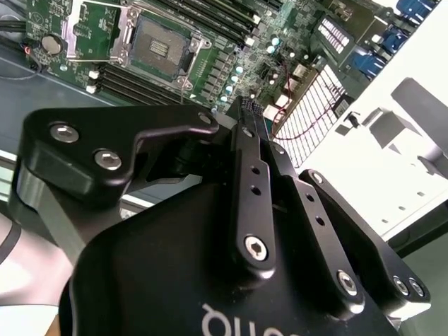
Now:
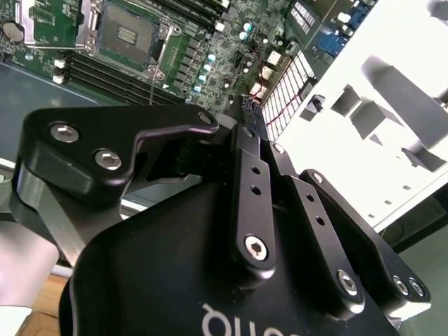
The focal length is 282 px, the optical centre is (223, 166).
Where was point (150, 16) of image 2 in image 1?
[183, 30]
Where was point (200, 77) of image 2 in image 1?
[227, 88]
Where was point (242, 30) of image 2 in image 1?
[270, 44]
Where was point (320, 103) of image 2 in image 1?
[356, 119]
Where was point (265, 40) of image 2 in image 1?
[292, 54]
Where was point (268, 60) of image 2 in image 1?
[294, 73]
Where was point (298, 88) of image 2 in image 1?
[328, 102]
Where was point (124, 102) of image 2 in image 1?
hidden
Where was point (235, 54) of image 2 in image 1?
[262, 66]
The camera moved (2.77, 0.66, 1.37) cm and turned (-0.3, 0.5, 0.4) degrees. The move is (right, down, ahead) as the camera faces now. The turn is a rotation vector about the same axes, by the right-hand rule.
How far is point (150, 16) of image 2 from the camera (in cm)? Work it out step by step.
In image 1: (183, 30)
Lens distortion: small
Corrected for the turn = (183, 30) rotated by (0.3, -0.5, -0.4) degrees = (179, 28)
Shift in x = 179 - 150 = 29 px
Pixels from centre = 179 - 223 = -44 px
Depth = (focal length * move right - pixels from centre * move ahead) / shift = (282 * 2.77 - (-44) * 1.37) / 29 = (781.14 - (-60.28)) / 29 = 841.42 / 29 = 29.0 cm
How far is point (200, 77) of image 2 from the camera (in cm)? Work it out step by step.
In image 1: (227, 88)
Lens distortion: small
Corrected for the turn = (227, 88) rotated by (0.3, -0.5, -0.4) degrees = (224, 86)
Shift in x = 224 - 200 = 24 px
Pixels from centre = 224 - 223 = 1 px
Depth = (focal length * move right - pixels from centre * move ahead) / shift = (282 * 2.77 - 1 * 1.37) / 24 = (781.14 - 1.37) / 24 = 779.77 / 24 = 32.5 cm
